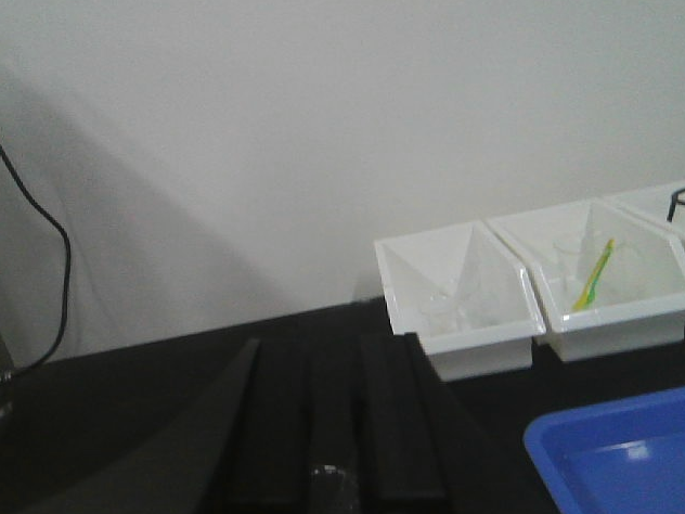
(1) Tell me the distance between the camera and point (448, 467).
Solution: Its depth is about 7.5 centimetres.
(2) Tell me the distance between the camera and point (354, 261).
Solution: Its depth is about 83.6 centimetres.
(3) Tell me the distance between the camera and point (238, 345).
Solution: Its depth is about 79.2 centimetres.
(4) Tell me the distance between the camera and point (592, 210).
Solution: Its depth is about 73.6 centimetres.
(5) Tell me the distance between the camera and point (74, 126).
Solution: Its depth is about 76.5 centimetres.
(6) Tell me the distance between the camera and point (489, 486).
Solution: Its depth is about 7.2 centimetres.
(7) What distance is there between point (489, 486) and point (238, 345)?
Solution: It's about 74.8 centimetres.
(8) Looking at this photo, what's the depth of point (602, 202)?
Solution: The camera is 73.1 centimetres from point (602, 202).
